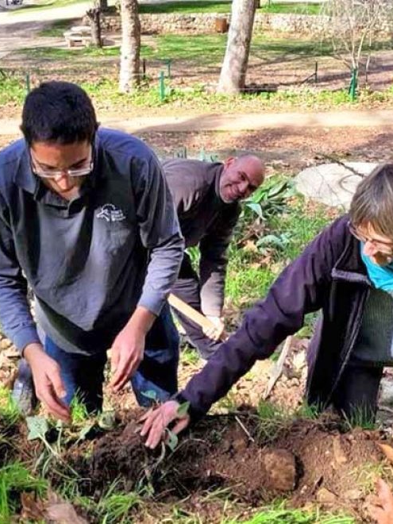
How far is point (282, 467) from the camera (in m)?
2.033
